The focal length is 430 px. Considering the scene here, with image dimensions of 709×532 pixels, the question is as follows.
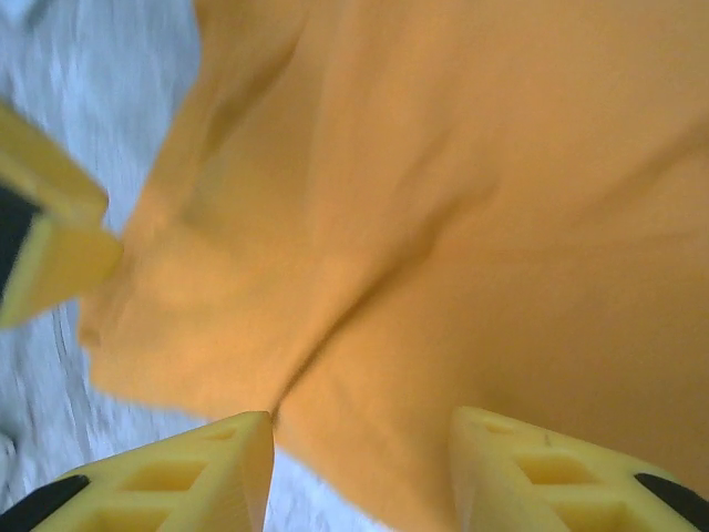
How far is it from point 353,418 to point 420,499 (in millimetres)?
32

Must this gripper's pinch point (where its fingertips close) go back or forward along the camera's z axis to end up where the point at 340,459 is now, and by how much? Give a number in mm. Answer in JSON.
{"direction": "forward", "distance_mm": 48}

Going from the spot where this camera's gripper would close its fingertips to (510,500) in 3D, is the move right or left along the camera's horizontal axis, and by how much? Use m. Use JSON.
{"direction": "right", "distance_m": 0.020}

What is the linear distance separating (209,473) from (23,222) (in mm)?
82

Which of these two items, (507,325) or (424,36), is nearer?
(507,325)

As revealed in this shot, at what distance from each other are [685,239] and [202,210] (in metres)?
0.179

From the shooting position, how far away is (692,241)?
114 millimetres

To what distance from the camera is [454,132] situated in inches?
5.97

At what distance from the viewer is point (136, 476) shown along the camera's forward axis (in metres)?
0.067

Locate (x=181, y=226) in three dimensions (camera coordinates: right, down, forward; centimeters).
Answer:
(-8.1, -1.8, 19.9)

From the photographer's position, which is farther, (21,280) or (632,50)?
(632,50)

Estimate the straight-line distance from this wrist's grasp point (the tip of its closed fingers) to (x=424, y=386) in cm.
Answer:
4.8

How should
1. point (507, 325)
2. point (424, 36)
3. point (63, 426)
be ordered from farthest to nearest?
point (63, 426)
point (424, 36)
point (507, 325)

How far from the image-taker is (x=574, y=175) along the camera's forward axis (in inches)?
5.18

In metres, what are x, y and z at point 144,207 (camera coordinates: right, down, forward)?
(-0.110, -0.031, 0.224)

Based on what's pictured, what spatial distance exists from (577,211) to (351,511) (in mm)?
129

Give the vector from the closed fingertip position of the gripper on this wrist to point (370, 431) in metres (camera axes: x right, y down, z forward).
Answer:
(0.004, 0.018, 0.046)

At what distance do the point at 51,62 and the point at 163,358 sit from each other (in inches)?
10.34

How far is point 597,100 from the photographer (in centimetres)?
13.7

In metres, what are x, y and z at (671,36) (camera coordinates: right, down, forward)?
(0.099, -0.072, 0.135)

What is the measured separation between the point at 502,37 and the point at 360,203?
7.8 cm

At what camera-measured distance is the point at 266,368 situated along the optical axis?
156 mm

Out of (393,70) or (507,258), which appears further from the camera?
(393,70)

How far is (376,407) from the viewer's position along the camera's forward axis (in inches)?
5.54

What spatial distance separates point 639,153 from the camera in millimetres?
126

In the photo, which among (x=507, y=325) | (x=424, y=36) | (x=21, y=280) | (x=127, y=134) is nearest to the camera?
(x=21, y=280)

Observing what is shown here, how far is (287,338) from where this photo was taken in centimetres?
15.6
